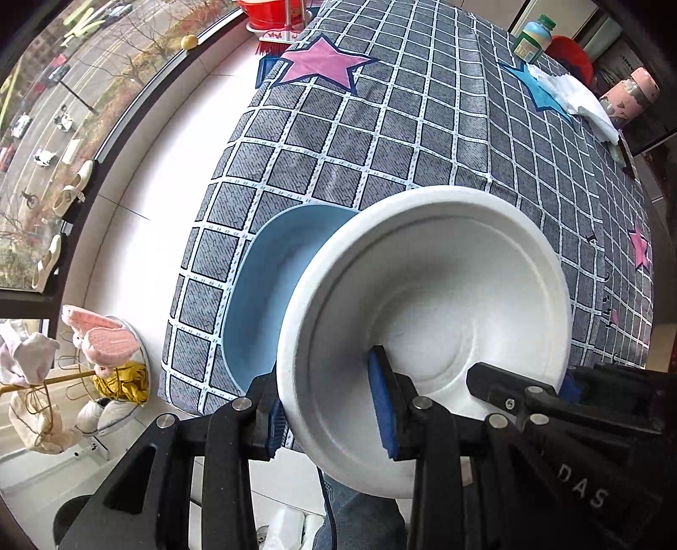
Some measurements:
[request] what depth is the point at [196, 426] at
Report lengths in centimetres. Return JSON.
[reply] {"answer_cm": 7.2}
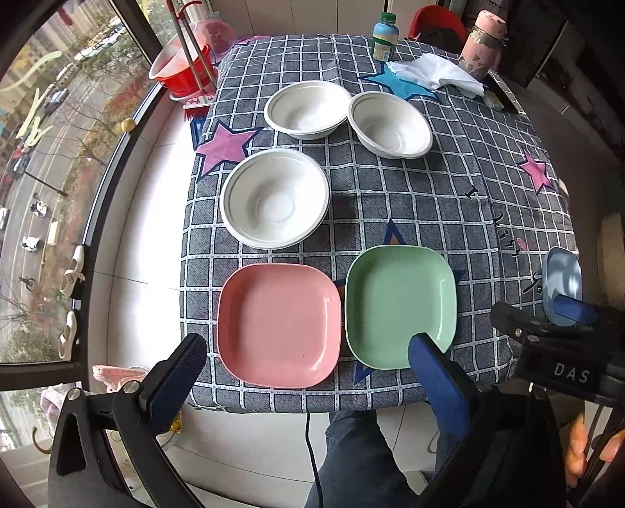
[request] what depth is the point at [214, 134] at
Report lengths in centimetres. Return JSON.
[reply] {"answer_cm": 39.4}
